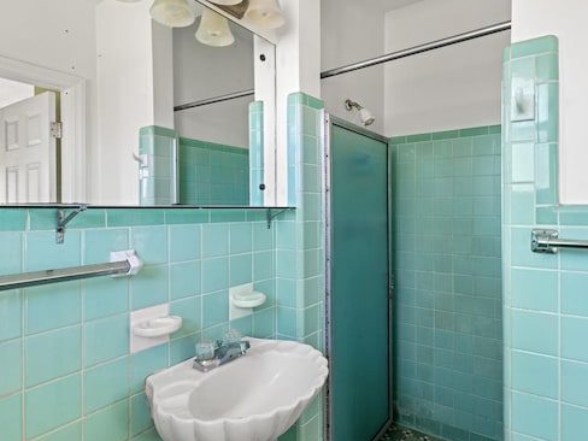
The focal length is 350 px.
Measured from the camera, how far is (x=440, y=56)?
207cm

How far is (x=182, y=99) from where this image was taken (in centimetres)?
120

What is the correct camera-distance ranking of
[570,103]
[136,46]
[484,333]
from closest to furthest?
[570,103]
[136,46]
[484,333]

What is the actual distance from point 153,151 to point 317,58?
0.84 meters

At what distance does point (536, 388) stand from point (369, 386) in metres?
1.10

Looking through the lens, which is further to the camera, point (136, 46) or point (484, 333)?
point (484, 333)

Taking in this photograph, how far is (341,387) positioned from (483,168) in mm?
1426

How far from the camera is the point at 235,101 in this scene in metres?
1.39

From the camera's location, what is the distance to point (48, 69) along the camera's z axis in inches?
35.2

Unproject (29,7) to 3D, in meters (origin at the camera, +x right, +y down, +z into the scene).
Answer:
(-0.61, -0.50, 0.86)

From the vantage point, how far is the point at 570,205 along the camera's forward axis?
3.00 feet

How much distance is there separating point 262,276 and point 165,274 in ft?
1.43

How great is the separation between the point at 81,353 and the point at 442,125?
2.05m

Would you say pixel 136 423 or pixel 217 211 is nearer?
pixel 136 423

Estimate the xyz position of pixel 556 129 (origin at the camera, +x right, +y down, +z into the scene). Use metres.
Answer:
(0.76, -0.26, 0.92)

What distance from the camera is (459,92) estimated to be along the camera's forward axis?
200cm

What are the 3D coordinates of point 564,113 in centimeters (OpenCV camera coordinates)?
(78, -31, 92)

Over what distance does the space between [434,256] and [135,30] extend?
1.87 meters

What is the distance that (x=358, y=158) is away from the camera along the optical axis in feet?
5.89

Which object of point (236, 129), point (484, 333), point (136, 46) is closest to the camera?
point (136, 46)

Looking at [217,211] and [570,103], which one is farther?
[217,211]

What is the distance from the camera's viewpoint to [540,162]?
938 mm

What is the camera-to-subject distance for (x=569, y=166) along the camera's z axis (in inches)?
36.1
